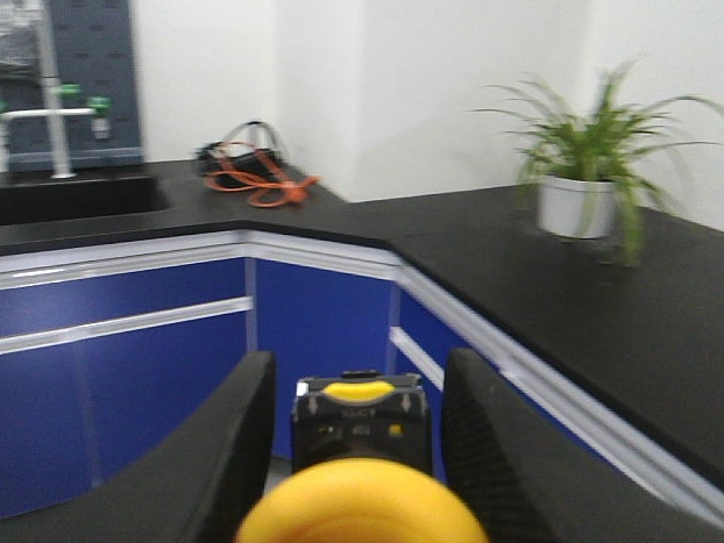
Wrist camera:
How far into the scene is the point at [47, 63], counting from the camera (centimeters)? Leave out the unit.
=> 166
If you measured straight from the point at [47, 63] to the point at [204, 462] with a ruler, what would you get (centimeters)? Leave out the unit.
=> 192
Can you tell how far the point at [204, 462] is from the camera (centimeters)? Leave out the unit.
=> 8
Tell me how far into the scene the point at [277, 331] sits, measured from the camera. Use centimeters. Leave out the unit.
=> 124
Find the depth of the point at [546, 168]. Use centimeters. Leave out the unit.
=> 132
